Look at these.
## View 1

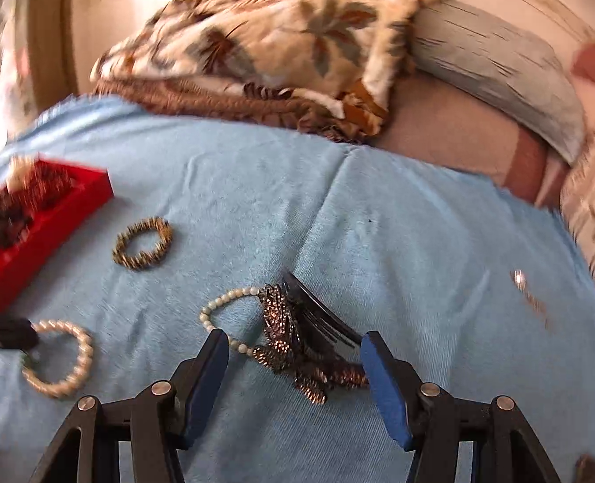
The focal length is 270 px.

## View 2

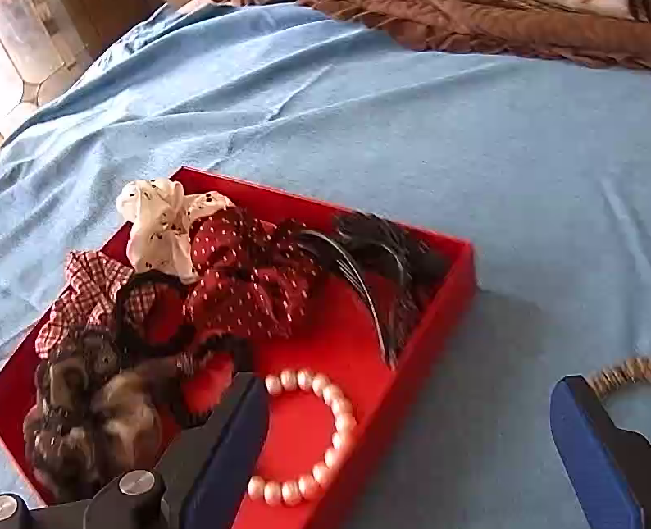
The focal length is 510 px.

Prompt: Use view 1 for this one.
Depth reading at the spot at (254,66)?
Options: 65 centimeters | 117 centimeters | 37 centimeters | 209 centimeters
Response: 37 centimeters

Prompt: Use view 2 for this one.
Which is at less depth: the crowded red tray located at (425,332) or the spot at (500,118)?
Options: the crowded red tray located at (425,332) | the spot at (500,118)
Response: the crowded red tray located at (425,332)

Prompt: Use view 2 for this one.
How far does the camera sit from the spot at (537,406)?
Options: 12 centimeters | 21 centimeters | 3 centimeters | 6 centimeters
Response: 21 centimeters

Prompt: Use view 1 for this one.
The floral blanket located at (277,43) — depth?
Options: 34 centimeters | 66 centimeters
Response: 34 centimeters

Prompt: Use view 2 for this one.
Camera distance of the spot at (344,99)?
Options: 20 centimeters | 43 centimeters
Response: 43 centimeters

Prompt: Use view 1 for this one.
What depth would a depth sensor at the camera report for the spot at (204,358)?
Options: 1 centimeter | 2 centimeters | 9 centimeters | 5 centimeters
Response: 9 centimeters

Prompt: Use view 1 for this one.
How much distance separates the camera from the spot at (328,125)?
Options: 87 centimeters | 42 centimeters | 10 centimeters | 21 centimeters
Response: 42 centimeters

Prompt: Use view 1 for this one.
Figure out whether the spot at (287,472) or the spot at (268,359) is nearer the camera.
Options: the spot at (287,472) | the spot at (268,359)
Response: the spot at (287,472)

